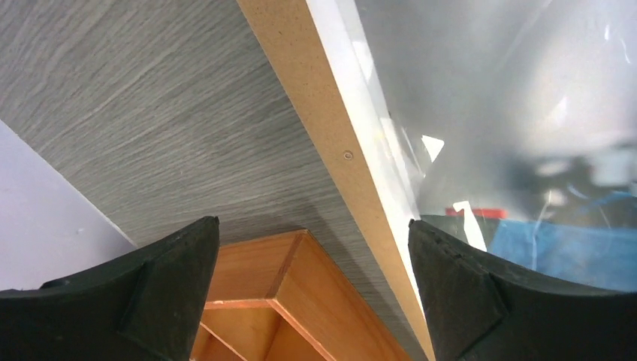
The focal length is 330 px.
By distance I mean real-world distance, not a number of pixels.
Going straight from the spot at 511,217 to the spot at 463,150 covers 4.2 centimeters.
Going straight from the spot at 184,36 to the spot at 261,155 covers 6.4 centimeters.
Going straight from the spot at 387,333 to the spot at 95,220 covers 29.8 centimeters.
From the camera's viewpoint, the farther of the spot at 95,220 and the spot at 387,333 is the spot at 95,220.
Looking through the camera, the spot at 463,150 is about 12.9 centimeters away.
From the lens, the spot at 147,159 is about 20.2 centimeters away.
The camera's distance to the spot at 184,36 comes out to 13.8 centimeters.
